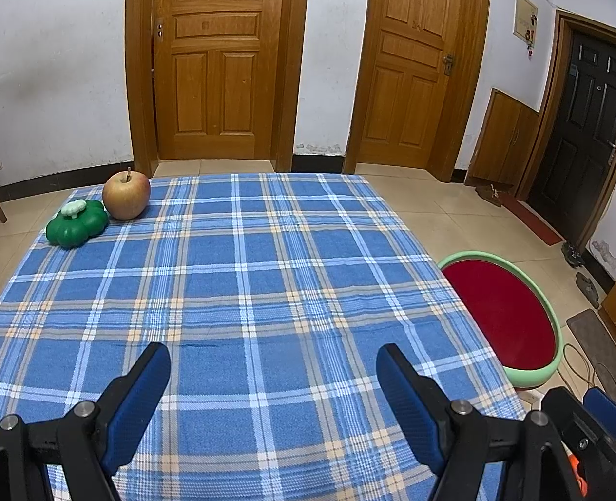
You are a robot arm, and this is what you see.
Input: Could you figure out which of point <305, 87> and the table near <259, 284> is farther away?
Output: point <305, 87>
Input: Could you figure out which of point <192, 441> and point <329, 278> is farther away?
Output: point <329, 278>
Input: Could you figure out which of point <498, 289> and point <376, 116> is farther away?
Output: point <376, 116>
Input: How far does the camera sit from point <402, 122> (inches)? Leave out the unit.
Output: 81.2
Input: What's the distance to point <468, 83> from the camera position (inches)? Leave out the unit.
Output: 68.2
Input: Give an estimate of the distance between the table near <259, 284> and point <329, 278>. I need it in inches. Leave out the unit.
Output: 2.9
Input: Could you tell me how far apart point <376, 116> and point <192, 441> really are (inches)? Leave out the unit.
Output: 87.0
